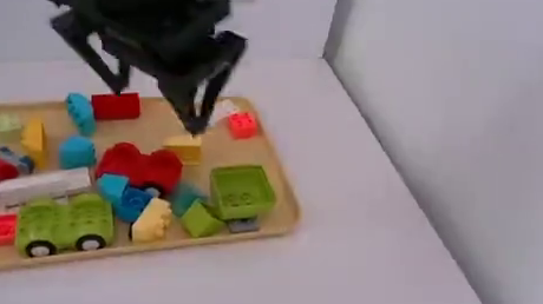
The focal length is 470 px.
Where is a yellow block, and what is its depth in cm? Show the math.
Pixel: (150, 223)
Edges: (139, 243), (169, 203)
Size in the image = √((169 − 139)² + (243 − 203)²) = 50 px
Real size ≈ 5.4 cm
Distance = focal length × real size / size in the image = 470 × 5.4 / 50 = 50.8 cm
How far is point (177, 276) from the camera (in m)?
0.477
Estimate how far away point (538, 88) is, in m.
0.447
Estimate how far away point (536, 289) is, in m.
0.461
